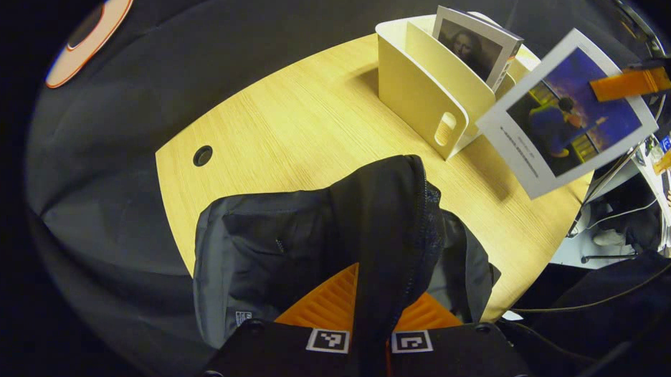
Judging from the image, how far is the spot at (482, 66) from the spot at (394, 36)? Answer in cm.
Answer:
17.2 cm
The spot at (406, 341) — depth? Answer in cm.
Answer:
6.4 cm
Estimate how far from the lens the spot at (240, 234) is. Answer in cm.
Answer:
30.8 cm
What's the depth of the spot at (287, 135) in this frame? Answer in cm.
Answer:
45.0 cm
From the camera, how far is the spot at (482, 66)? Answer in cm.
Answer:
27.6 cm
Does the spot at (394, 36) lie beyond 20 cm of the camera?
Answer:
yes
